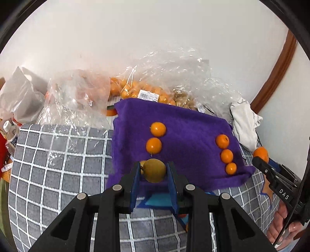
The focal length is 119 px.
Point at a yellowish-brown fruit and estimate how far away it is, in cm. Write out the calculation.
Pixel: (155, 169)
Edge pixels: (152, 158), (154, 183)
Size in pixels = sqrt((154 - 152)**2 + (183 - 158)**2) = 25 px
Actual size ~ 2.5 cm
Depth = focal length * actual size / size in pixels = 119 * 2.5 / 25 = 11.9 cm
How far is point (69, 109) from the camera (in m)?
0.218
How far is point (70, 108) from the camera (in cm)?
21.9
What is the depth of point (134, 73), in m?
0.312
